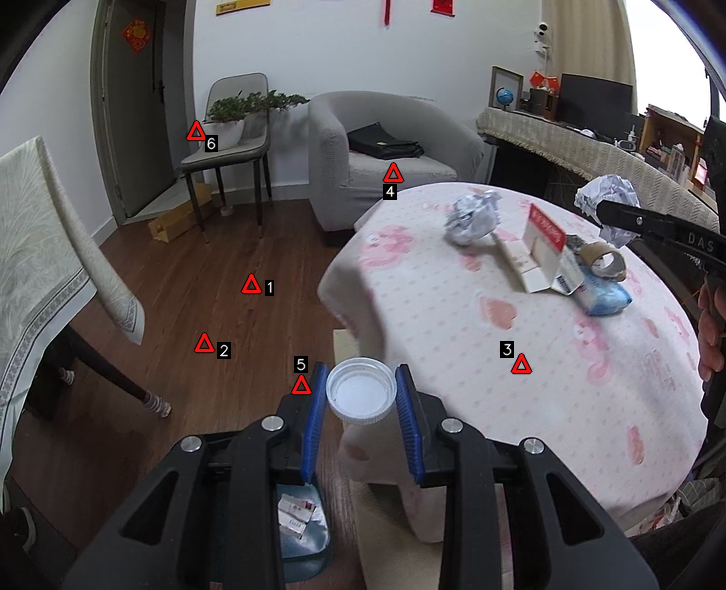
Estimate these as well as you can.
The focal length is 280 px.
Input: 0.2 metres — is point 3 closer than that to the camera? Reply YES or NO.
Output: YES
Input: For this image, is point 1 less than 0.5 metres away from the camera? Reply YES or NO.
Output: NO
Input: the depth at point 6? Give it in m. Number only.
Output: 1.214
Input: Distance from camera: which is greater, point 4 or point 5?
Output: point 4
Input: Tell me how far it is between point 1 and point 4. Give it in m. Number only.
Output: 0.694
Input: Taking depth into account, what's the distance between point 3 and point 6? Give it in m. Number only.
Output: 1.840
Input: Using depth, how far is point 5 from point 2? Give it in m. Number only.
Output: 0.362
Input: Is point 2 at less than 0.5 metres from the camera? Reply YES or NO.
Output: NO
